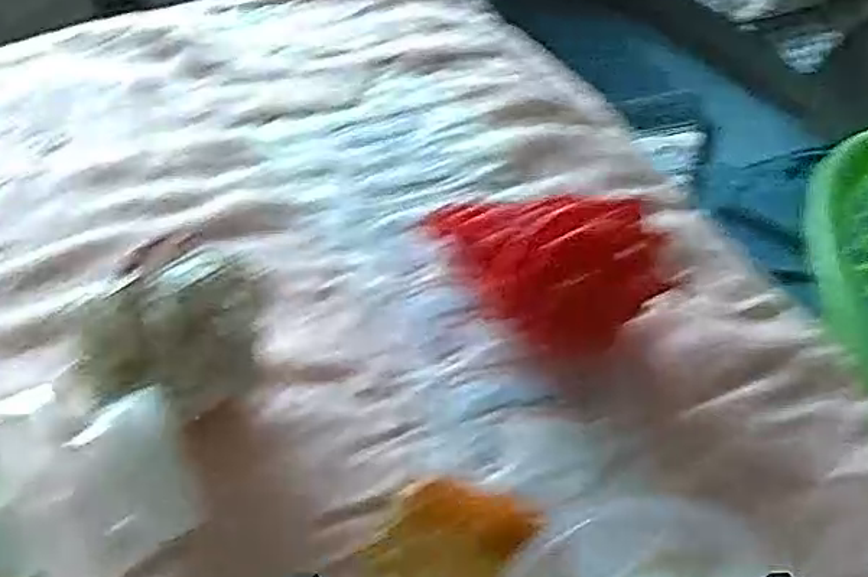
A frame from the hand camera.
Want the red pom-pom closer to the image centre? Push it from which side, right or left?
right
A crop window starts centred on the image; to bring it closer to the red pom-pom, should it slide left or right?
right
